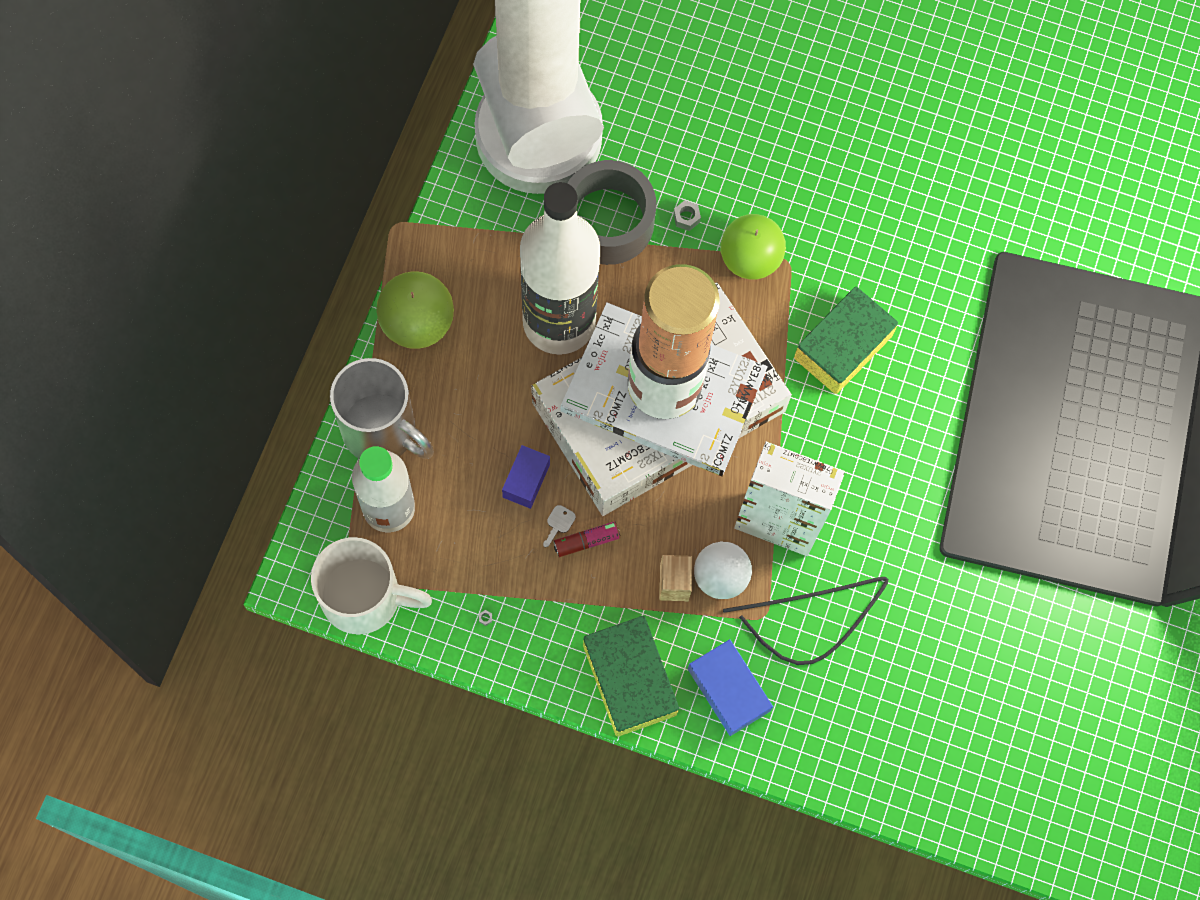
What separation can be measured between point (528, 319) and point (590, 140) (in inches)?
7.92

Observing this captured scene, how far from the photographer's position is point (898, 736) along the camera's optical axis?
6.238ft

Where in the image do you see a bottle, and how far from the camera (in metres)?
(559, 274), 1.822 metres

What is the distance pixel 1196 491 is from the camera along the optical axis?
193.6cm

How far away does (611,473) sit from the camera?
1.915 metres

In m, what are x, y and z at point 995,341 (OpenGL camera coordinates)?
(0.409, 0.112, -2.014)

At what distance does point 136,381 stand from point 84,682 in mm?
730

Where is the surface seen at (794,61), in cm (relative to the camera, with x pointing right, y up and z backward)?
(21.1, 42.2, -211.9)

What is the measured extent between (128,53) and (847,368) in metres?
0.774

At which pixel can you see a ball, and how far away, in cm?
(722, 570), 188.9 cm

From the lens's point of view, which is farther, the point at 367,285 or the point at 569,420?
the point at 367,285

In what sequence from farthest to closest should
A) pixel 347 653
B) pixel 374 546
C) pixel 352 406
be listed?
pixel 347 653 → pixel 352 406 → pixel 374 546

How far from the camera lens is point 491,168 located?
6.732 ft

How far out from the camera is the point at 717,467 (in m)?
1.902

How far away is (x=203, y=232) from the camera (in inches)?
90.56

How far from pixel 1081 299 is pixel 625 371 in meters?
0.494

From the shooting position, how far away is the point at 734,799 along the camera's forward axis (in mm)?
2785

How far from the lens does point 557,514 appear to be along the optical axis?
195.6cm

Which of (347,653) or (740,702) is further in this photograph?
(347,653)
